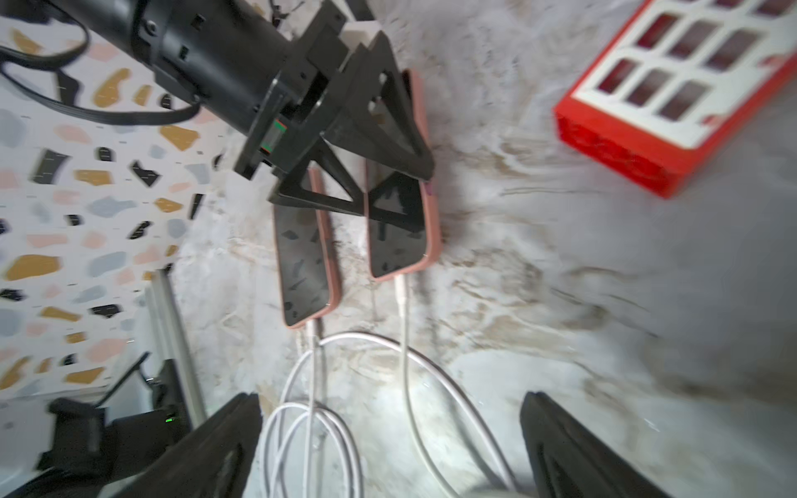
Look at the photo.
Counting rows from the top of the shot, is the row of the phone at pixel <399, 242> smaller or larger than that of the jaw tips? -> smaller
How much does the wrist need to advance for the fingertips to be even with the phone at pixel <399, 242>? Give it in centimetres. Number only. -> 12.4
